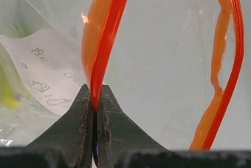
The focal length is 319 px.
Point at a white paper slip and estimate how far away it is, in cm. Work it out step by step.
Position in the image: (44, 71)
Endpoints: (21, 79), (78, 45)
Apparent size = √((78 - 21)² + (79 - 45)²) = 66 px
Actual size ≈ 6.5 cm
Depth = focal length × actual size / apparent size = 319 × 6.5 / 66 = 31.4 cm
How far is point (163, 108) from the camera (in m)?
0.362
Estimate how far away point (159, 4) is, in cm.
33.7
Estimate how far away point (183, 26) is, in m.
0.350
